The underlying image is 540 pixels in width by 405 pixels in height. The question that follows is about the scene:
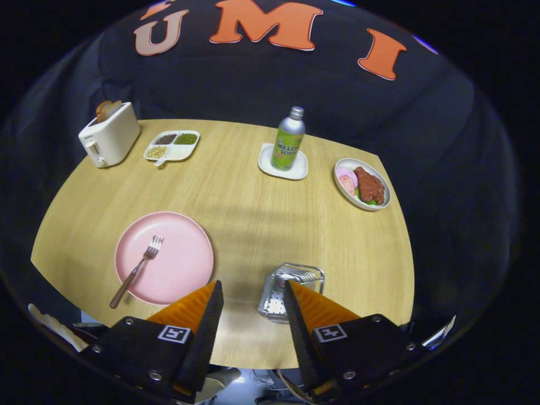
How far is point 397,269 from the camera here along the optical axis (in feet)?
1.136

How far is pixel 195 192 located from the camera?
1.286ft

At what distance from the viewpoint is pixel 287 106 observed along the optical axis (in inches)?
23.14

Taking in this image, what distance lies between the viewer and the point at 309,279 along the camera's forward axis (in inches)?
11.39

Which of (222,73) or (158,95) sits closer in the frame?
(222,73)

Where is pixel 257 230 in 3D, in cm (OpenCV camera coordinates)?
(-2.5, 6.4, 36.0)

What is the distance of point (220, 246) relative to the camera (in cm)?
32.4

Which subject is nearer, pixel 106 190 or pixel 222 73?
pixel 106 190

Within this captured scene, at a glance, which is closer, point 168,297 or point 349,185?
point 168,297

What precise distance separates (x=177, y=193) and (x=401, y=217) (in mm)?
620

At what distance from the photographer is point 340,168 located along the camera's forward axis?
491mm

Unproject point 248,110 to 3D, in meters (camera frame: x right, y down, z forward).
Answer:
(-0.072, -0.406, 0.622)

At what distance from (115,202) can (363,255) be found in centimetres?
59.8

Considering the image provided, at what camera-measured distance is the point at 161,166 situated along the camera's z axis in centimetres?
42.1

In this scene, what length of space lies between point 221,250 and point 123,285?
199mm

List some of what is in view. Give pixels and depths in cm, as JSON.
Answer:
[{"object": "small white coaster", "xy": [293, 173], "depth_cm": 47.0}, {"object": "pink plate", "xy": [176, 270], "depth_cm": 27.3}, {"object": "bench", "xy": [237, 191], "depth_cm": 41.3}]

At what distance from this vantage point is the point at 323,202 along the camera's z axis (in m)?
0.434

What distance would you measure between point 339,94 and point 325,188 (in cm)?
41.3
